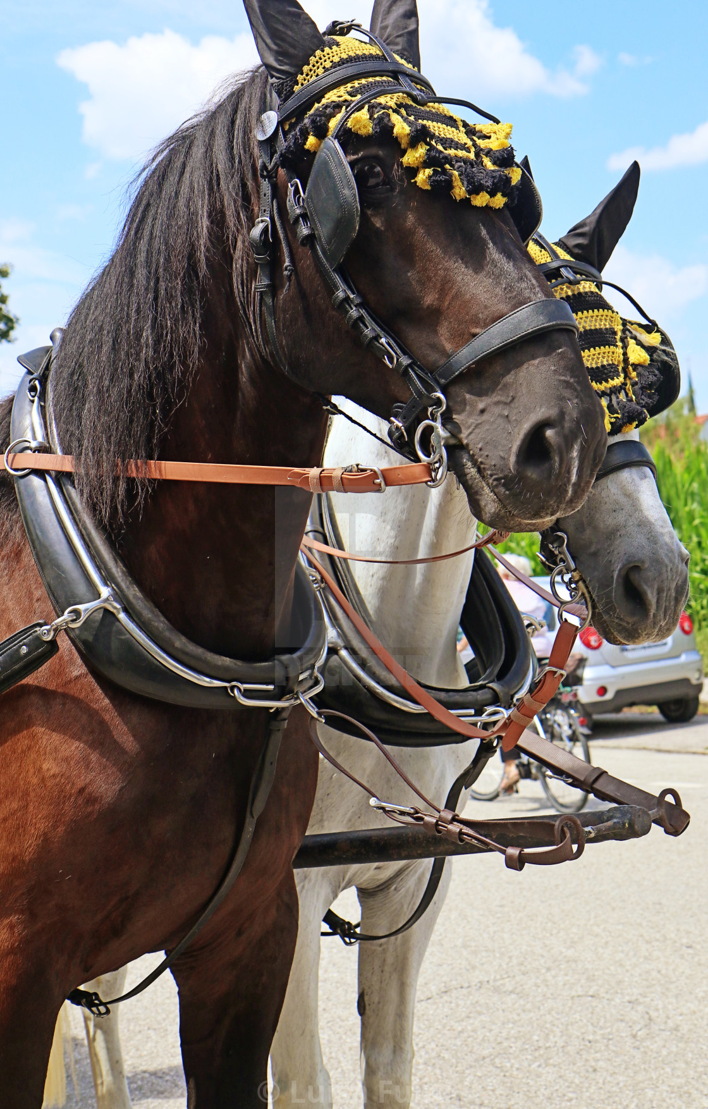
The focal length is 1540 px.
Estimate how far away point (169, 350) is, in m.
2.232
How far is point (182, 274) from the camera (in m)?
2.244
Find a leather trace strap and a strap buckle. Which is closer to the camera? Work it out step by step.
Leather trace strap: pixel (519, 717), depth ≈ 278.4 cm
Strap buckle: pixel (80, 614), depth ≈ 215.2 cm
Comparison: 215.2 < 278.4
Closer: strap buckle
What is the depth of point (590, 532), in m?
2.602
